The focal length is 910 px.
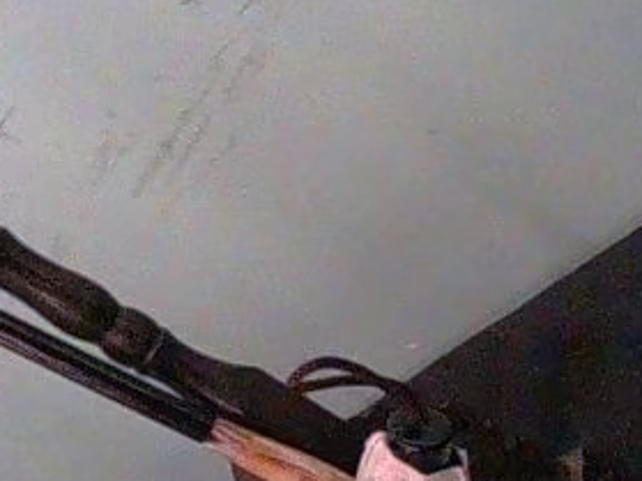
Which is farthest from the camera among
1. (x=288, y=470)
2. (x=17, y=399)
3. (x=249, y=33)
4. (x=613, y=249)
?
(x=17, y=399)

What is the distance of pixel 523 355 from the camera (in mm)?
369

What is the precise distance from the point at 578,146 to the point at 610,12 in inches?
2.13

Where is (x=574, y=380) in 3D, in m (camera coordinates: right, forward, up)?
(0.094, 0.332, -0.052)

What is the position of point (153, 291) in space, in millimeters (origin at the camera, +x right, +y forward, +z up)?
(-81, 440, -25)

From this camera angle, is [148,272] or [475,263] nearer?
[475,263]

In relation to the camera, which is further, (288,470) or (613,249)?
(613,249)

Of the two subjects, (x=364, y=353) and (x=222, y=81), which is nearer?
(x=222, y=81)

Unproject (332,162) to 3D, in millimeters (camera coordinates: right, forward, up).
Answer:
(5, 367, 31)

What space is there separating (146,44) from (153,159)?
0.055m

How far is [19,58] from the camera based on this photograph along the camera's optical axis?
0.359 metres

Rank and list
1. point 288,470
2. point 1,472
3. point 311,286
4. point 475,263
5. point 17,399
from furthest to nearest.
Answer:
point 1,472 > point 17,399 > point 311,286 > point 475,263 > point 288,470

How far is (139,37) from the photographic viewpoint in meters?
0.343

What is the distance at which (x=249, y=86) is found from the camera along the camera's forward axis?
0.349 m

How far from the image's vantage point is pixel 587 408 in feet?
1.036

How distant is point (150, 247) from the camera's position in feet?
1.372

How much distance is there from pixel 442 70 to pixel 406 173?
50 mm

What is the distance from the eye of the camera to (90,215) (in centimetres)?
41.1

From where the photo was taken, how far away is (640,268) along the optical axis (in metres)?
0.336

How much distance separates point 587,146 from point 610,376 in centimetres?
8.6

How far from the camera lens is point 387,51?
1.076 ft

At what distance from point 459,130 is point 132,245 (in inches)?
6.44

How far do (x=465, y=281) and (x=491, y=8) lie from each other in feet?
0.428
